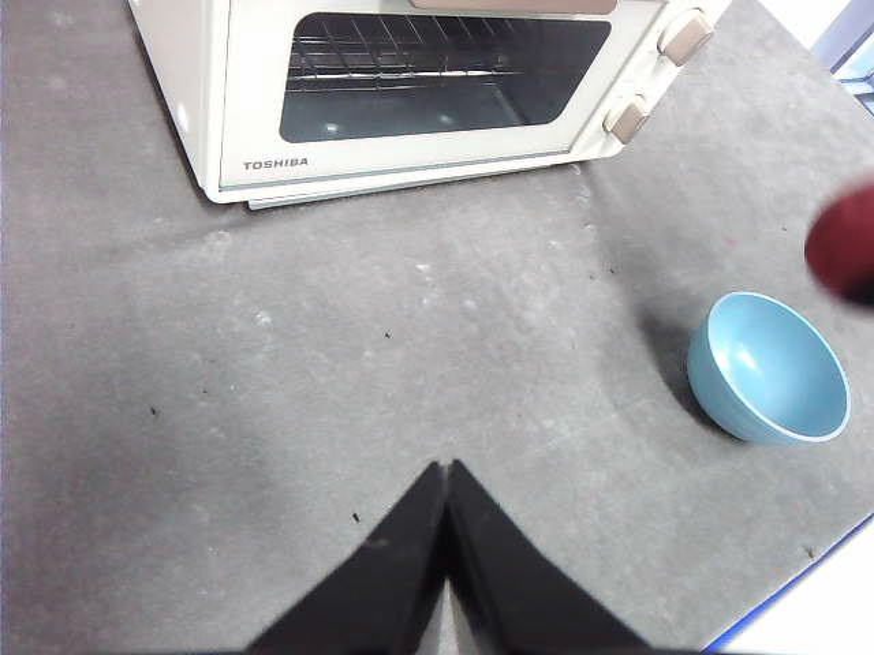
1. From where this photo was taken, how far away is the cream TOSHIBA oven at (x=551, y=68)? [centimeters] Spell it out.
forty-eight centimetres
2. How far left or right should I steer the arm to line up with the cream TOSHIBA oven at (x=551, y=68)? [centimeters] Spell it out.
eight centimetres to the right
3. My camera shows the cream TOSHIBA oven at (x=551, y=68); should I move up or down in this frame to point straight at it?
up
